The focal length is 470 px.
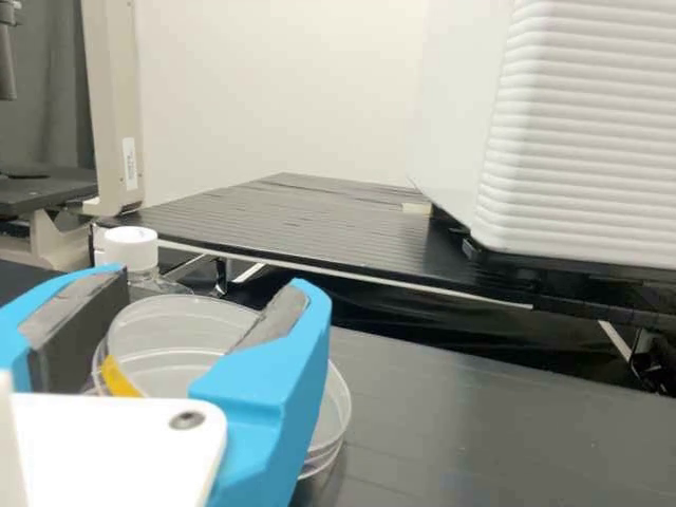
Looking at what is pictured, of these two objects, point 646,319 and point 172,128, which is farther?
point 172,128

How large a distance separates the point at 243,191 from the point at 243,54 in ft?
1.735

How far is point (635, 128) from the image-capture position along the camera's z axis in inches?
10.96

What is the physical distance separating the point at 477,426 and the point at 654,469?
0.218ft

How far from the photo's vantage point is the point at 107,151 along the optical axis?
1.477 ft

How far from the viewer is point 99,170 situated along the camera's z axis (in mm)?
456

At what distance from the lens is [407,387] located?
0.221 metres

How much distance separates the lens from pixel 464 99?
40.4 centimetres

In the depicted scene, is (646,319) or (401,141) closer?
(646,319)

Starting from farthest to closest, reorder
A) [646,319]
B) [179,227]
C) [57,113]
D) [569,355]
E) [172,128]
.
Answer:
[172,128], [57,113], [569,355], [179,227], [646,319]

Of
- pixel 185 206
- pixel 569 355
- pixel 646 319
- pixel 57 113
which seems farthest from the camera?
pixel 57 113

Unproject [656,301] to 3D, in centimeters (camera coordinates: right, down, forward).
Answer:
(24.1, 3.7, 36.2)

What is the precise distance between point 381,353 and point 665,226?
196 millimetres

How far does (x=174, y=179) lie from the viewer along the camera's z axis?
126.3cm

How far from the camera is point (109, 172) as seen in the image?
0.457m

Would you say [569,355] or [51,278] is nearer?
[51,278]

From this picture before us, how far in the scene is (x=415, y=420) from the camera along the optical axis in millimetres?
197

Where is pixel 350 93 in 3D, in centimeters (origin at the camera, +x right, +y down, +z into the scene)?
(2.8, -36.1, 107.9)

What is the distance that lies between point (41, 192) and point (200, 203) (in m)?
0.189

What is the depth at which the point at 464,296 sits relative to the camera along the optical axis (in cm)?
38.9

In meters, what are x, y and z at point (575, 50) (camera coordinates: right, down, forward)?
(0.133, -0.114, 0.269)

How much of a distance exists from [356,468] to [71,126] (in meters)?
1.181

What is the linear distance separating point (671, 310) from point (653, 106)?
16.0cm
